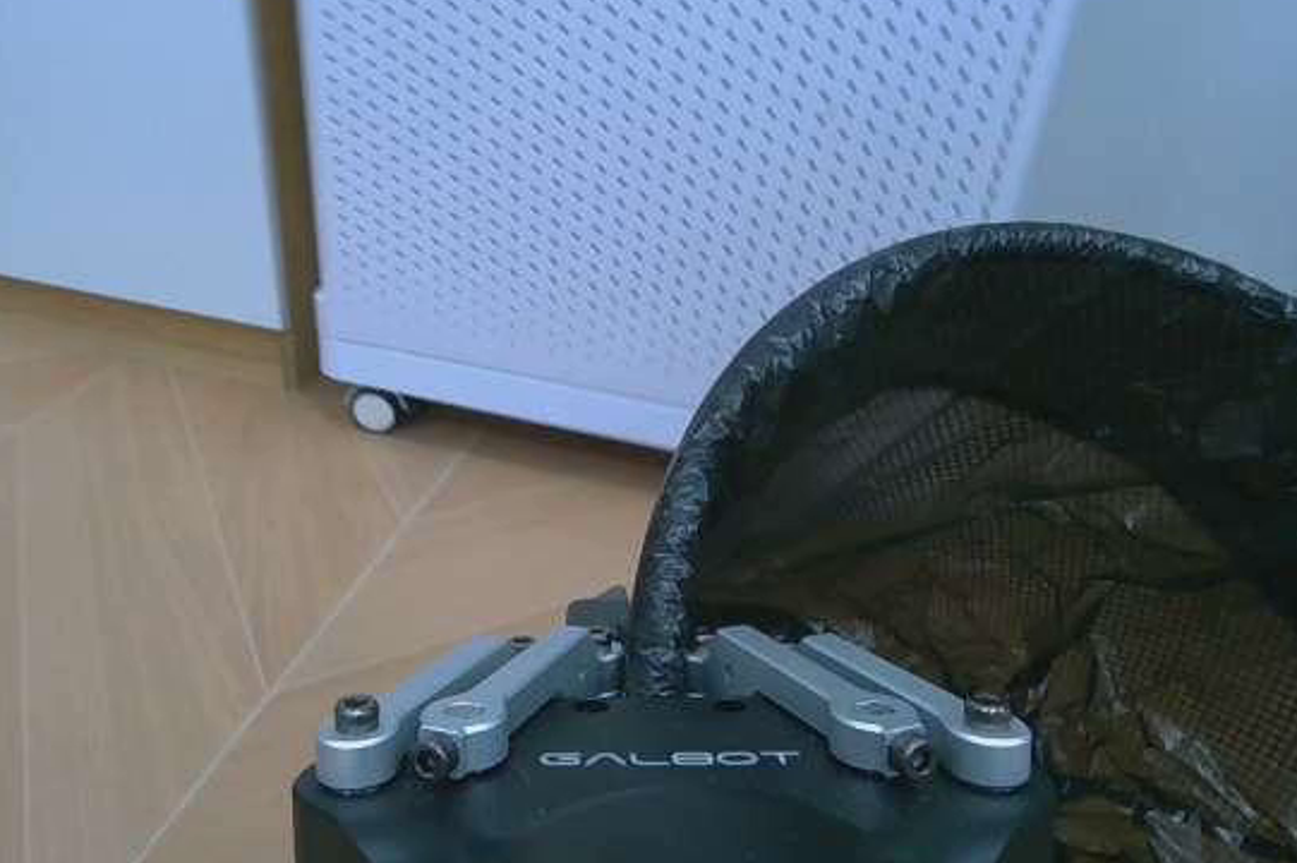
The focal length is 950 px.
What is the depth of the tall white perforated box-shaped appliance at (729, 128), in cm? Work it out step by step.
True span ≈ 53.7 cm
Edges: (312, 128), (1034, 128)
Span in the image = 1034 − 312 = 722 px
Depth = focal length × true span / span in the image = 950 × 53.7 / 722 = 70.7 cm
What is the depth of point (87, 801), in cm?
53.7
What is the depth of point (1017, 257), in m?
0.221
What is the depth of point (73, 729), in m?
0.578
